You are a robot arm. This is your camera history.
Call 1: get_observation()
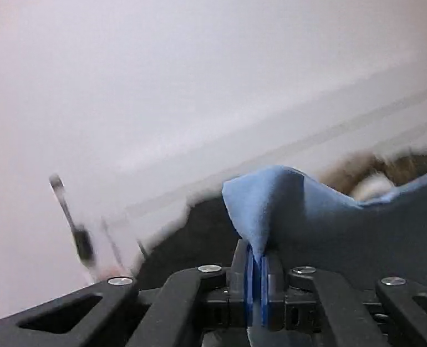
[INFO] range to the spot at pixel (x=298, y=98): 7ft
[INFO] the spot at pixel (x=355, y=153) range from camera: 7ft
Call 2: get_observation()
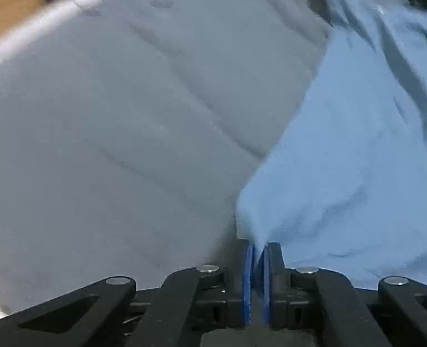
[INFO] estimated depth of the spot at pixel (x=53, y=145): 1ft
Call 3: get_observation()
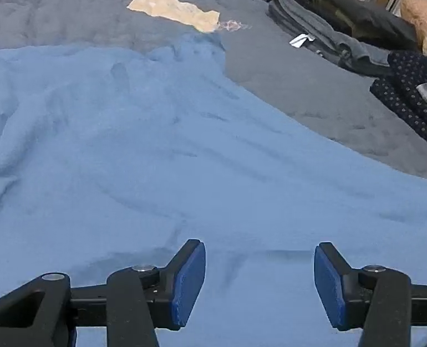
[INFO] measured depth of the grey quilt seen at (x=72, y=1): 2ft
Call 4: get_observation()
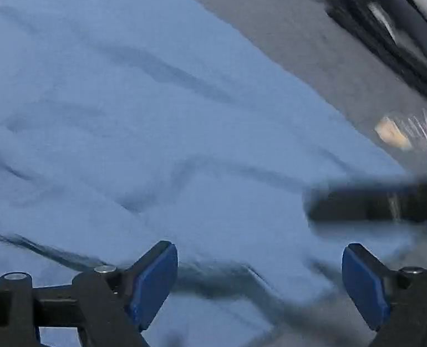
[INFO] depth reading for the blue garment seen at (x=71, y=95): 1ft
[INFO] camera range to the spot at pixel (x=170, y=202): 1ft
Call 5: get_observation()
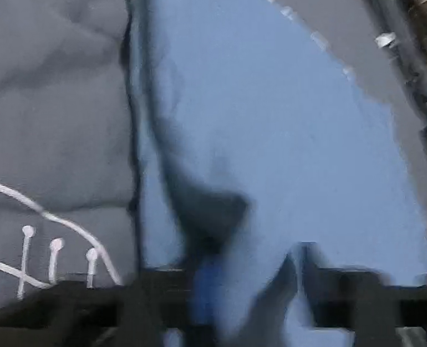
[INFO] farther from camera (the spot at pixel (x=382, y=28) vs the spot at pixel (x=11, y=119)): The spot at pixel (x=382, y=28)
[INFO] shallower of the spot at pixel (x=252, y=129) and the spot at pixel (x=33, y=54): The spot at pixel (x=33, y=54)
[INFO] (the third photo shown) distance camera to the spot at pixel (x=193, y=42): 2ft
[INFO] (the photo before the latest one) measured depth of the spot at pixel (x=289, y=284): 1ft
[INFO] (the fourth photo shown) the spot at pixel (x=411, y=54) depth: 2ft
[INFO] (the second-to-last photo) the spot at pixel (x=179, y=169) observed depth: 1ft
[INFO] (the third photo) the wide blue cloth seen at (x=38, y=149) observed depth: 1ft
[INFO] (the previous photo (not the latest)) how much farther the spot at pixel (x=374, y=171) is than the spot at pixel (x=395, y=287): 1ft
